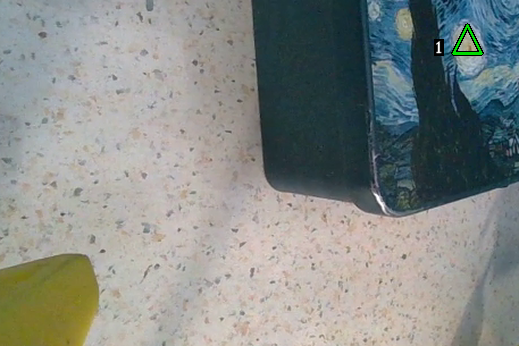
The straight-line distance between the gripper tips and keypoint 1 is 13 centimetres.
